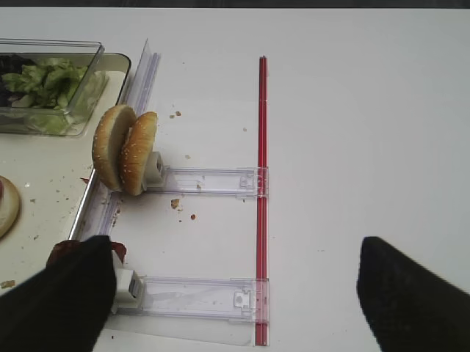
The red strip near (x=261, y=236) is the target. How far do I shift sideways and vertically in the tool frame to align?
right by 1 inch and down by 5 inches

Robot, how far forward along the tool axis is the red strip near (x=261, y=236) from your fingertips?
9 inches

